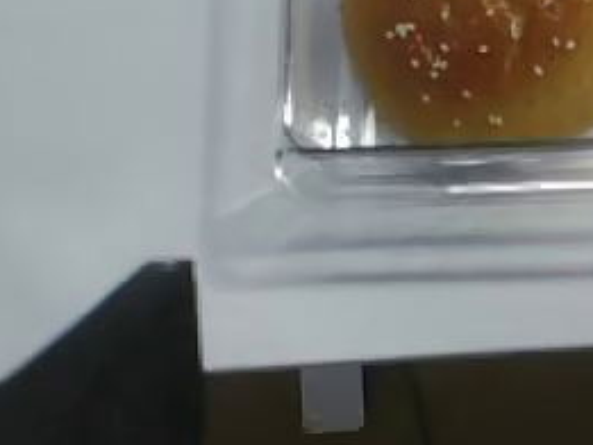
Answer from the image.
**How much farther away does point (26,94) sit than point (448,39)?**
0.069 m.

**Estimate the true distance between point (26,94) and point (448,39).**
0.146 m.

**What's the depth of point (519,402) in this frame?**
1.102 m.

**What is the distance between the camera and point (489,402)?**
1.109 m.

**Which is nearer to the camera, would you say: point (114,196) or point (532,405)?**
Point (114,196).

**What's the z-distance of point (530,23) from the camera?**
0.292 m.

